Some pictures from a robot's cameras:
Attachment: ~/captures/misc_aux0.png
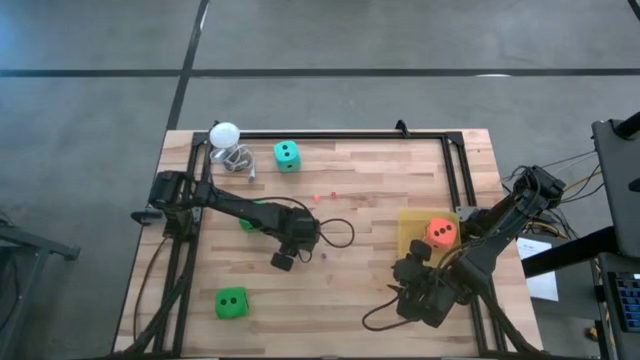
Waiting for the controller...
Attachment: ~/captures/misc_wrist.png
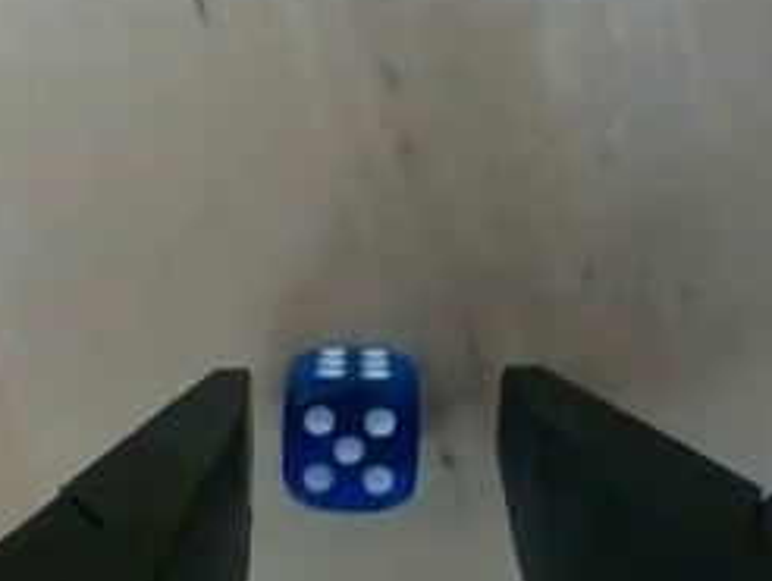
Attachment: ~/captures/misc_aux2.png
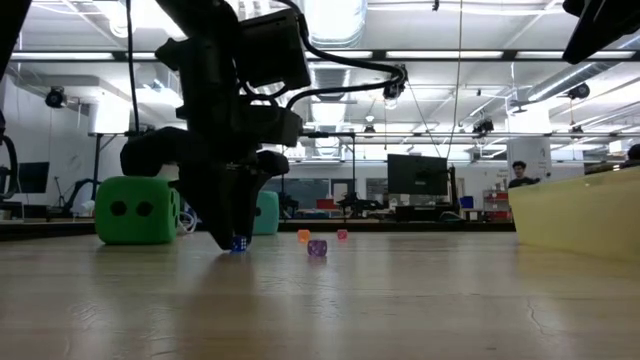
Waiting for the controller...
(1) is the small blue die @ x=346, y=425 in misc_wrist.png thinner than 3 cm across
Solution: yes
